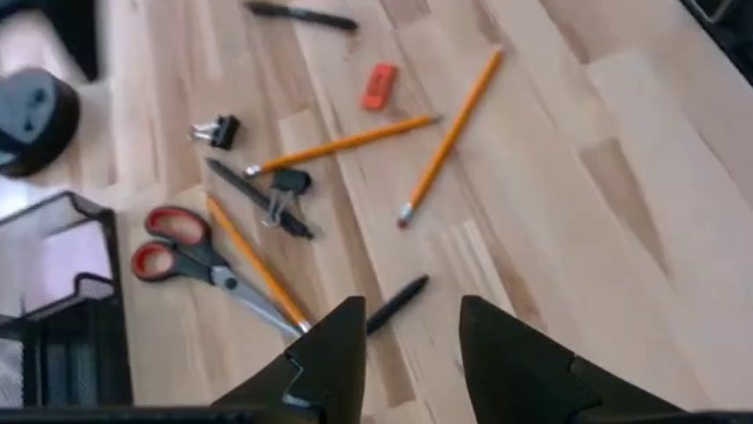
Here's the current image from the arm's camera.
Gripper tips nearest to the red eraser or the pen?
Options: the pen | the red eraser
Answer: the pen
